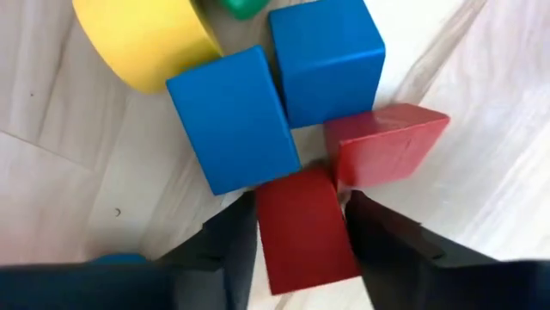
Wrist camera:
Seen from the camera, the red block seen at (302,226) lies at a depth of 0.090m.
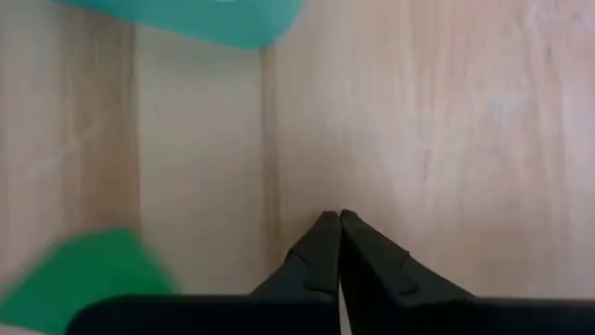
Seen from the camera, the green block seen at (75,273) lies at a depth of 0.111m.
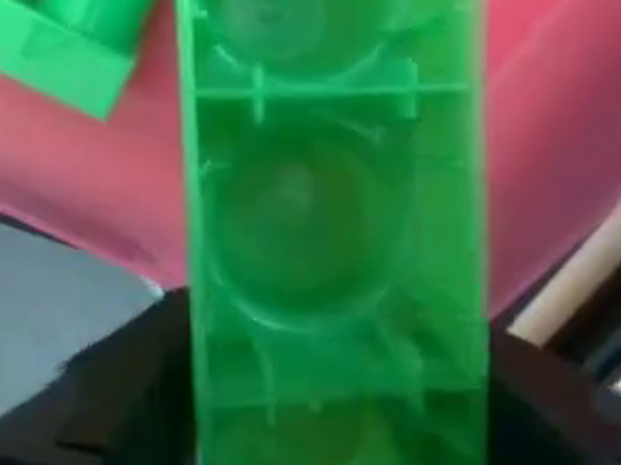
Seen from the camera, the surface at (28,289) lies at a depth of 1.345m.
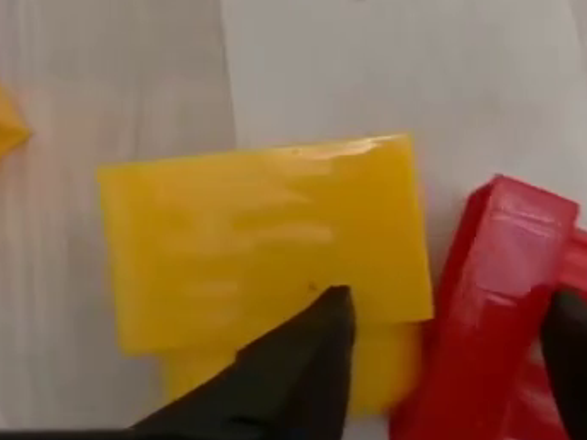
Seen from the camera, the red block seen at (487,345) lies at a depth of 0.093m.
